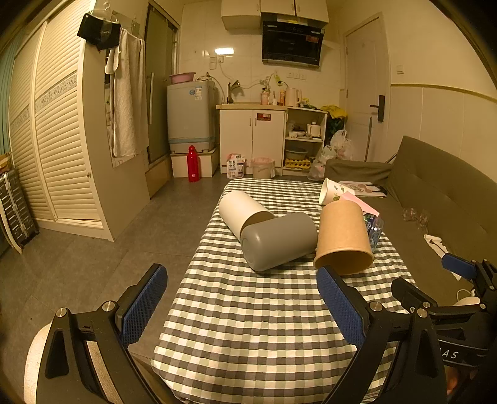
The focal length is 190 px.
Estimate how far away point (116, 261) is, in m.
0.925
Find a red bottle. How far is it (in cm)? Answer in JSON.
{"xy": [192, 159], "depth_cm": 189.5}
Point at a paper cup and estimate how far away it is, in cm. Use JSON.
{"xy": [240, 211], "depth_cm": 31.1}
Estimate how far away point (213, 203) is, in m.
1.579
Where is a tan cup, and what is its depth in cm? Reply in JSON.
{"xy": [344, 249], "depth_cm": 20.9}
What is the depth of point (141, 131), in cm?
126.8
